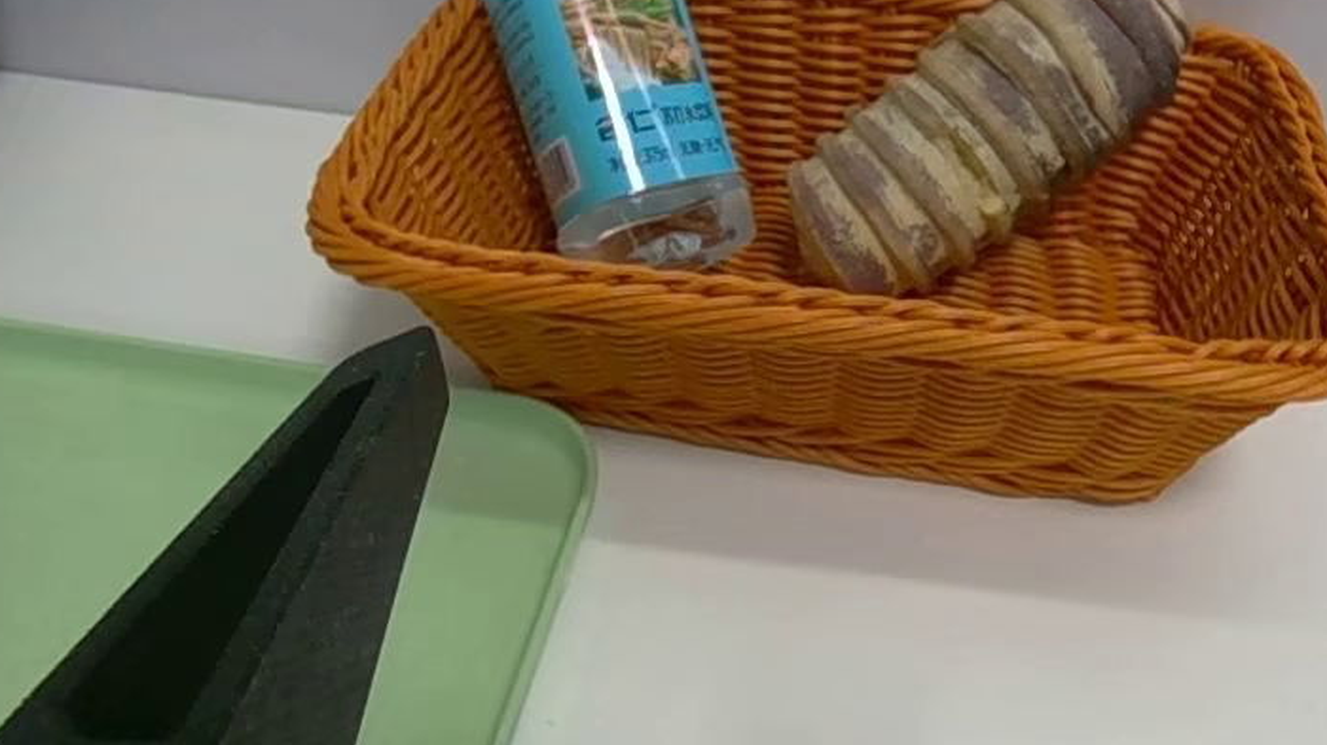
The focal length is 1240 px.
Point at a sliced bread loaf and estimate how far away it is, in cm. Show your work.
Location: (992, 110)
Edges: (928, 50), (1049, 200)
Size in the image = √((1049 - 928)² + (200 - 50)²) = 193 px
Actual size ≈ 6.4 cm
Distance = focal length × actual size / size in the image = 1240 × 6.4 / 193 = 41.1 cm
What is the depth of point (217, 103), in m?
0.53
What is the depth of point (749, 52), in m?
0.46
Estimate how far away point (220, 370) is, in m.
0.40
